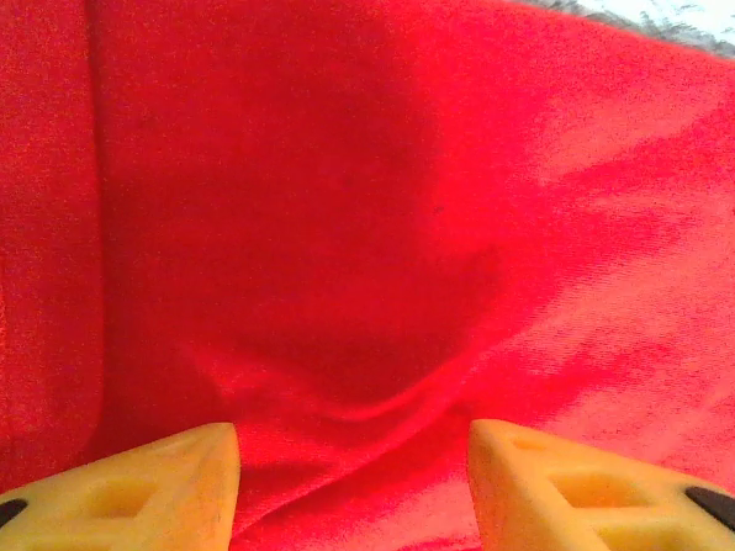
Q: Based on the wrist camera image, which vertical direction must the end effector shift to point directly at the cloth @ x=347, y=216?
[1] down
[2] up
2
